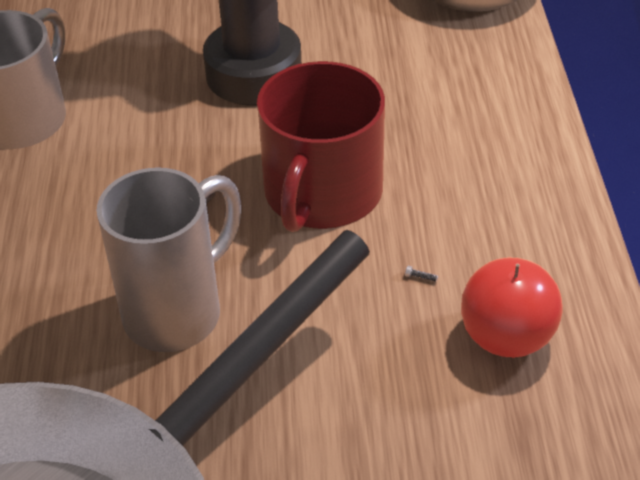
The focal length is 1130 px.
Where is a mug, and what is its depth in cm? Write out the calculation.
Position in the image: (328, 165)
Endpoints: (317, 61), (331, 227)
Size in the image = sqrt((331 - 317)**2 + (227 - 61)**2) = 167 px
Actual size ~ 11.9 cm
Distance from the camera = focal length * actual size / size in the image = 1130 * 11.9 / 167 = 80.5 cm
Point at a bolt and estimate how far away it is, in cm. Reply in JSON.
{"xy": [420, 274], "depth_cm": 76.3}
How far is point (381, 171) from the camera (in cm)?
80.3
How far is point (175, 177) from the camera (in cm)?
69.8
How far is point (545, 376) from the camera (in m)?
0.708
